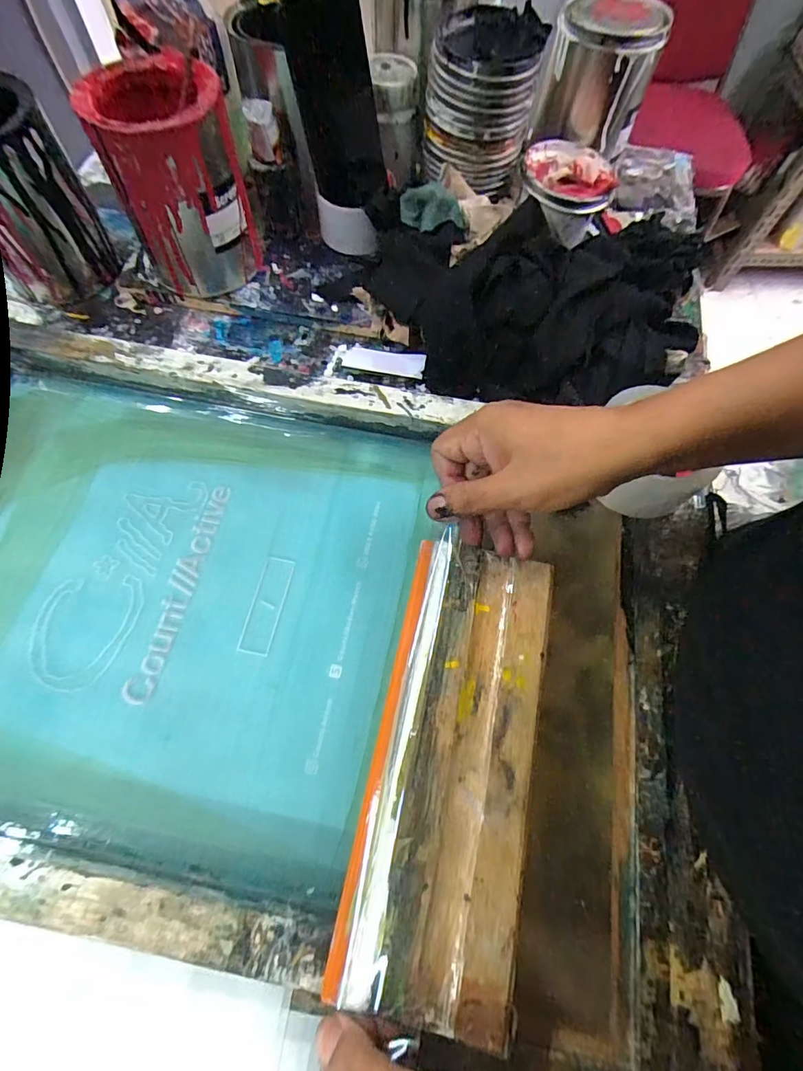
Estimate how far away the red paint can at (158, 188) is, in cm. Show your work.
Opposite edges: (120, 59), (236, 290)
Physical span ≈ 24.0 cm
Apparent span = √((236 − 120)² + (290 − 59)²) = 258 px
Focal length ≈ 470 px
Distance from the camera = focal length × physical span / apparent span = 470 × 24.0 / 258 = 43.7 cm
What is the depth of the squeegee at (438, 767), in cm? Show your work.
Opposite edges: (516, 562), (412, 1027)
Physical span ≈ 29.6 cm
Apparent span = √((516 − 412)² + (1027 − 562)²) = 476 px
Distance from the camera = focal length × physical span / apparent span = 470 × 29.6 / 476 = 29.2 cm
